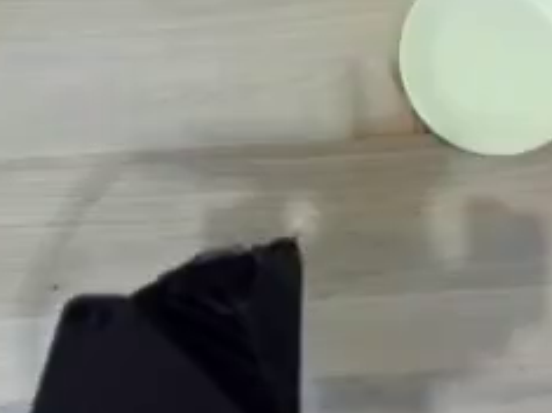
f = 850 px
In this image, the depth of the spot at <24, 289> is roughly 49.6 cm.
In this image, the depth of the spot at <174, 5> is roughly 49.7 cm.
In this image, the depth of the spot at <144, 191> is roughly 49.7 cm.
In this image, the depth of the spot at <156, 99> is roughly 49.7 cm.
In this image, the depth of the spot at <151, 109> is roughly 49.7 cm.
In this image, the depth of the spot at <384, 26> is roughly 49.7 cm.
